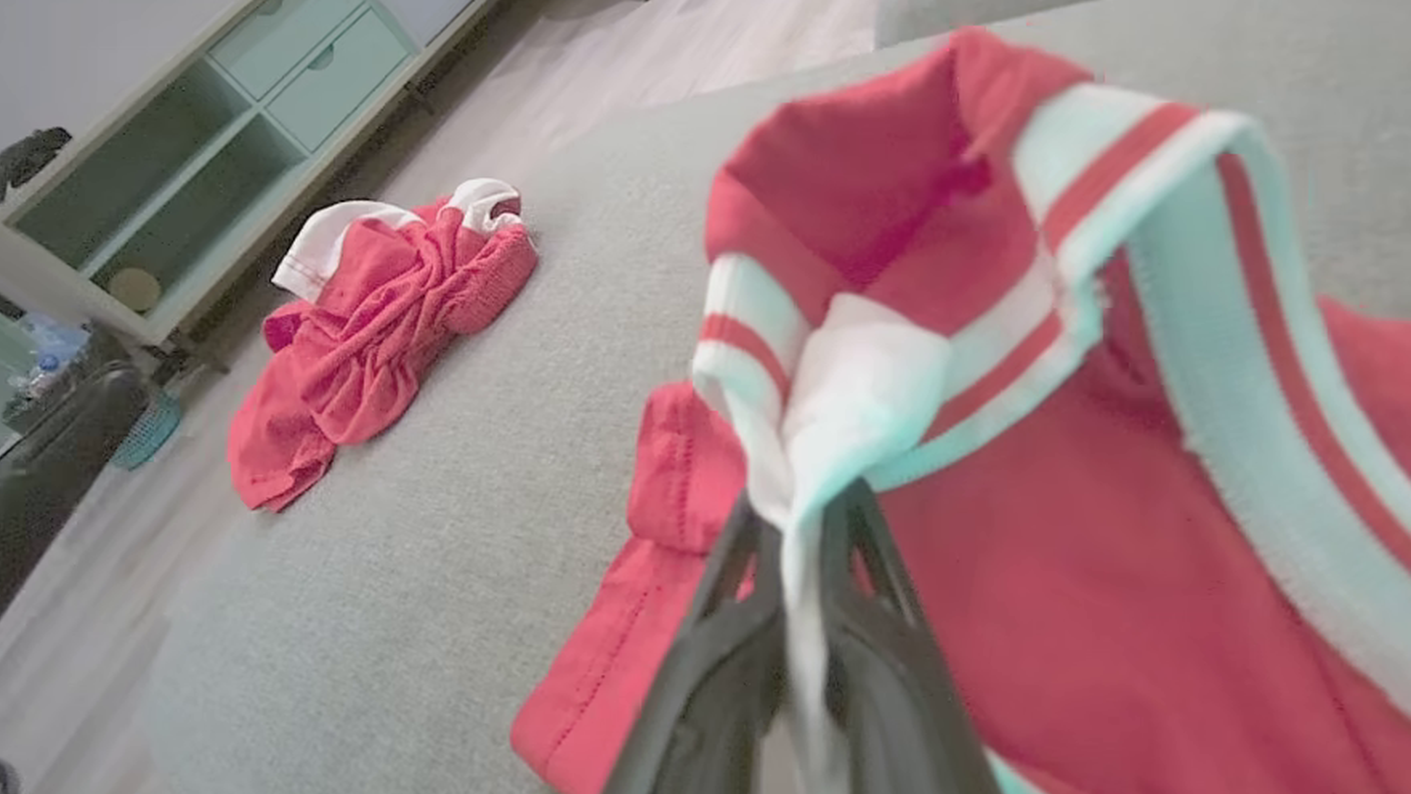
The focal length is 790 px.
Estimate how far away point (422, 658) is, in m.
0.298
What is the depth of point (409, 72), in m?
2.107
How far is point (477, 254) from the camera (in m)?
0.437
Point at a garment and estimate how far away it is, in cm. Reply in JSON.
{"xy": [406, 278], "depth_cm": 42.1}
